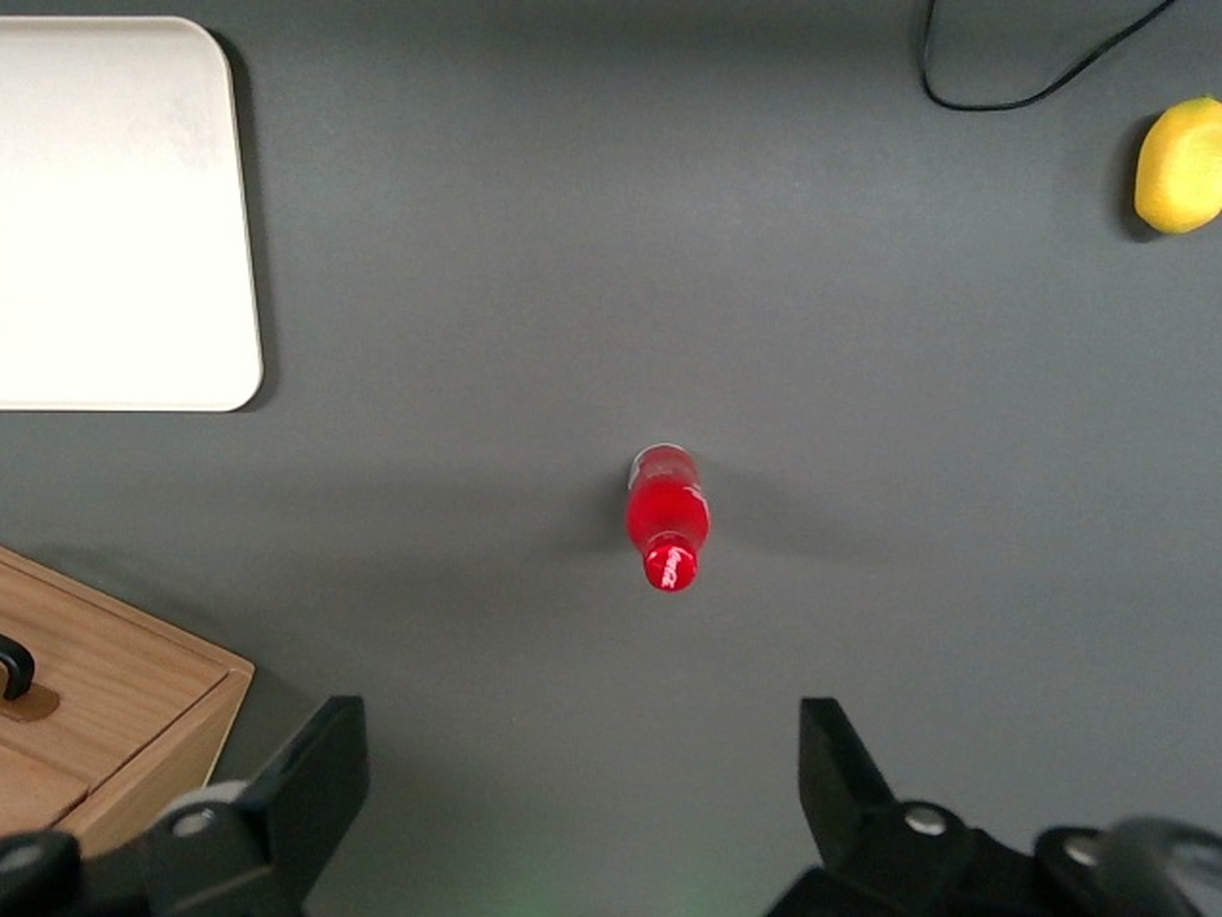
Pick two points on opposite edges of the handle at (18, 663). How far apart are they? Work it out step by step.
Physical span ~ 3.6 cm
Opposite edges: (18, 642), (18, 698)
Span in the image = 698 - 642 = 56 px
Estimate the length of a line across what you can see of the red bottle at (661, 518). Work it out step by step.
Physical span ~ 5.1 cm
Opposite edges: (627, 518), (709, 518)
Span in the image = 709 - 627 = 82 px
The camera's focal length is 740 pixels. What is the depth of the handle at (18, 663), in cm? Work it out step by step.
Distance = focal length * physical span / span in the image = 740 * 3.6 / 56 = 47.6 cm
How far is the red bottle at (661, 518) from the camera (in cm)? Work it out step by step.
Distance = focal length * physical span / span in the image = 740 * 5.1 / 82 = 46.0 cm
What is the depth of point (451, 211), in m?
0.53
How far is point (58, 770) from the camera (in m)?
0.45
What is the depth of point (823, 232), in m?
0.53
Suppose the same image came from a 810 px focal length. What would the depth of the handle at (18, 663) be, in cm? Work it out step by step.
Distance = focal length * physical span / span in the image = 810 * 3.6 / 56 = 52.1 cm
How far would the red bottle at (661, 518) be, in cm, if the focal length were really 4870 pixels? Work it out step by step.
Distance = focal length * physical span / span in the image = 4870 * 5.1 / 82 = 302.9 cm
